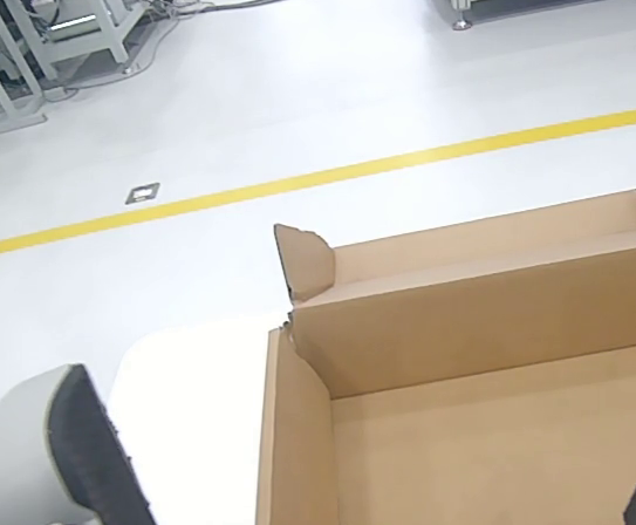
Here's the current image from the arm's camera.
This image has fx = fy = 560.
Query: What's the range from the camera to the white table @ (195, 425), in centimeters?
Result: 37.5 centimeters
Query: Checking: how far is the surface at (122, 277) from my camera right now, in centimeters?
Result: 195.8 centimeters
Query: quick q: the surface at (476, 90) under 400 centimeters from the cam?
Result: Yes
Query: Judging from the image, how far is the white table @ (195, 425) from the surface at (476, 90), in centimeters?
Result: 230.7 centimeters
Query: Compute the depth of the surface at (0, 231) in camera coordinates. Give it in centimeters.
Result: 247.4 centimeters
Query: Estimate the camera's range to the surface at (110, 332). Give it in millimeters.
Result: 1736 millimeters
